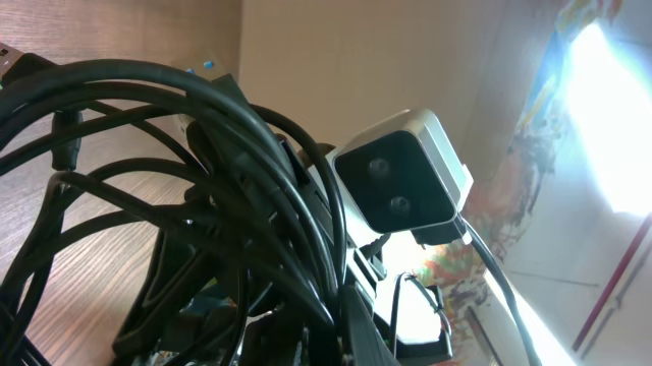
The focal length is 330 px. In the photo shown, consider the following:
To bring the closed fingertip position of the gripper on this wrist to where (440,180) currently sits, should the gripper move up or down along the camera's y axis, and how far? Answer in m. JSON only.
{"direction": "up", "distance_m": 0.035}

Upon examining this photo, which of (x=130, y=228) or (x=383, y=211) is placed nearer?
(x=383, y=211)

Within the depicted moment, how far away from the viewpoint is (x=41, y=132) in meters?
0.277

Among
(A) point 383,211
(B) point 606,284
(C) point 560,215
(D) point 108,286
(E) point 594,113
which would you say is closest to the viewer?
(A) point 383,211

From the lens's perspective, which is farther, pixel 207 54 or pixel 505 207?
pixel 505 207

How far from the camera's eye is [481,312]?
3.070 meters

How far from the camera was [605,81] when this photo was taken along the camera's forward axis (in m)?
1.938

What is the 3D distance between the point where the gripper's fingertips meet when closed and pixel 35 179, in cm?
31.2

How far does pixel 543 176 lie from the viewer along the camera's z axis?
261.0 cm

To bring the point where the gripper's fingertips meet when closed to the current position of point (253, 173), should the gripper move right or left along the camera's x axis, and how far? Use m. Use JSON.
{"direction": "left", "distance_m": 0.018}

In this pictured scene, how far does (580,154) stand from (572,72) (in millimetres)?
611

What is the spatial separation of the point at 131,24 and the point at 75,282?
297 millimetres

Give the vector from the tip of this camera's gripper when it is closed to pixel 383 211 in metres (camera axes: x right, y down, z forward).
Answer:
(0.027, -0.021, 0.055)

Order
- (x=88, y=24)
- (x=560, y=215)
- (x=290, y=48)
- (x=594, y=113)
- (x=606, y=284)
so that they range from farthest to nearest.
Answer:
(x=560, y=215), (x=606, y=284), (x=594, y=113), (x=290, y=48), (x=88, y=24)

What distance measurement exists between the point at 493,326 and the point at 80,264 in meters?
3.351

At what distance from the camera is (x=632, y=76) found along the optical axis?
6.202 feet

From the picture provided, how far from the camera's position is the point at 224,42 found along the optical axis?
28.49 inches

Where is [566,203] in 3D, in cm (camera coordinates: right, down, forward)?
(187.0, 15.5, 254.6)

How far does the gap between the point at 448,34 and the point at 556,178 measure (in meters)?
2.364

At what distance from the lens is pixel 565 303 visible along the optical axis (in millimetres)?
2624

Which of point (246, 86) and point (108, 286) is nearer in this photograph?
point (108, 286)

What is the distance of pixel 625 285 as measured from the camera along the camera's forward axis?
87.04 inches

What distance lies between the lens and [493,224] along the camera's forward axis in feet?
9.215

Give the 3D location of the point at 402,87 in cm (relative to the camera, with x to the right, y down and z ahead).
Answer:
(20.2, -25.4, 87.3)

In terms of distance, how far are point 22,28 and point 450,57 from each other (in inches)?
32.85

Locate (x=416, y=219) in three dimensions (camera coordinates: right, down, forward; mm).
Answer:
(39, 15, 144)

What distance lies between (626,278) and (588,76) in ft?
4.488
